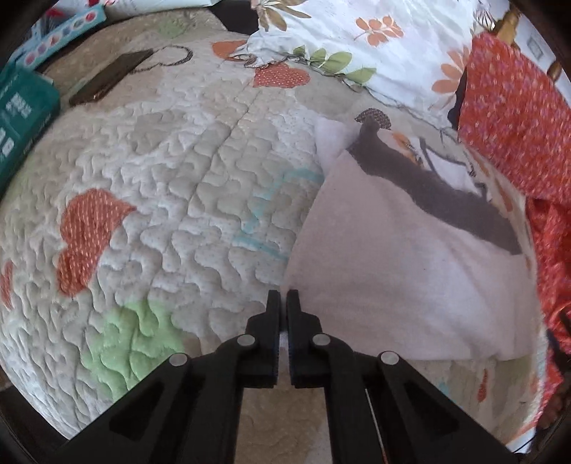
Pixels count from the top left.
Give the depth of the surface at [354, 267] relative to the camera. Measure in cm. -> 15.4
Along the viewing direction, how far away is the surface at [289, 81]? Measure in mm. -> 250
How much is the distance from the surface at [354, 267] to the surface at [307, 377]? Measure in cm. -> 10.4
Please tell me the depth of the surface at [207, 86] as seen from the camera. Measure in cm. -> 21.4
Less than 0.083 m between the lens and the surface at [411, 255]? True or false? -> false
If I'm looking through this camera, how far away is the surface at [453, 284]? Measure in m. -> 0.164
